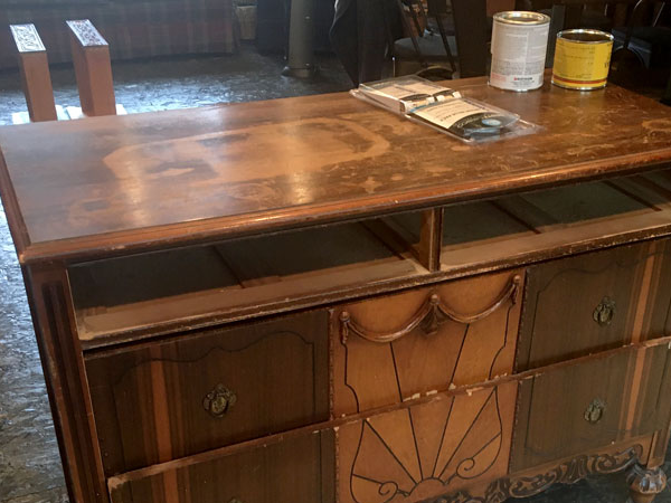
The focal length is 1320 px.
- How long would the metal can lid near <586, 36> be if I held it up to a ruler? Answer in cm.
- 9.7 cm.
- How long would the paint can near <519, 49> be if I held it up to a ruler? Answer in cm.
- 13.9 cm.
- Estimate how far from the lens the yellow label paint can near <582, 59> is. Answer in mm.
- 2300 mm.
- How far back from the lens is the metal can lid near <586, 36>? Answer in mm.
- 2293 mm.
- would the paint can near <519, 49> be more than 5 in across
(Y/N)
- N.
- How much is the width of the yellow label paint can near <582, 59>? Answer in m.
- 0.110 m.
